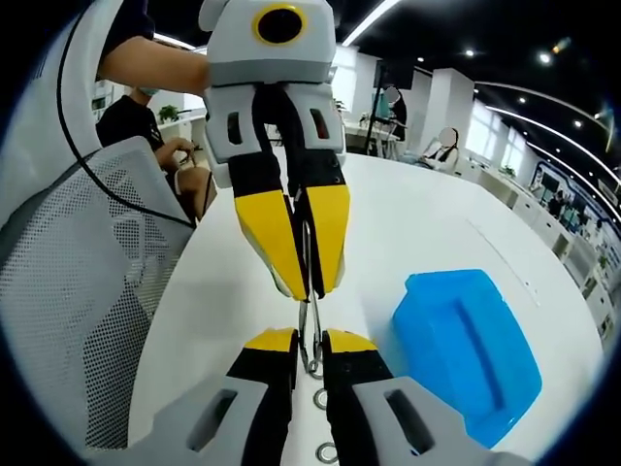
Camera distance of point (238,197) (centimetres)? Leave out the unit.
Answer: 8.0
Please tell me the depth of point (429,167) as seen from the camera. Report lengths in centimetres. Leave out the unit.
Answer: 201.7
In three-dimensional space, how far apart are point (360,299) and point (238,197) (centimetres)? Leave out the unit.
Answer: 16.5
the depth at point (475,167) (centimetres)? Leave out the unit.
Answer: 225.8
